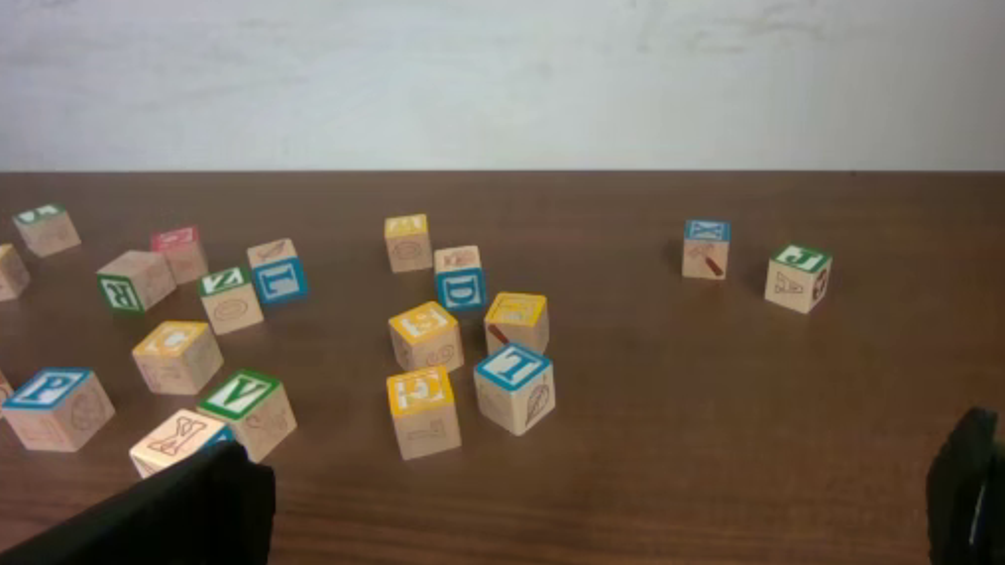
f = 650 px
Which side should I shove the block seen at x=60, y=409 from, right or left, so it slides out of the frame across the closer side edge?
Right.
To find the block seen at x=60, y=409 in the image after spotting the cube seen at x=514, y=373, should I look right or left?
Left.
